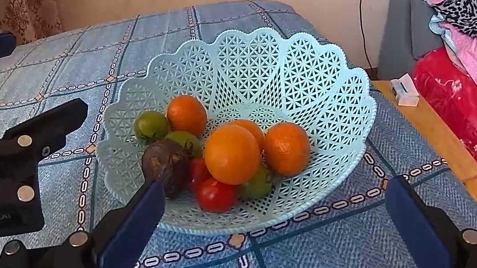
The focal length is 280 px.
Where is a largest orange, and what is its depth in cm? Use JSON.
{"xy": [231, 152], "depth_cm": 15.9}
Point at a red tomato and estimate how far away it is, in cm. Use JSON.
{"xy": [216, 196], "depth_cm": 16.5}
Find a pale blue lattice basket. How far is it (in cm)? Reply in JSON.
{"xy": [263, 77], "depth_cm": 28.5}
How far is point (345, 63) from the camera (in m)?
0.230
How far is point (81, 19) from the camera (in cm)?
100.1
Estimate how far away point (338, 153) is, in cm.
18.9
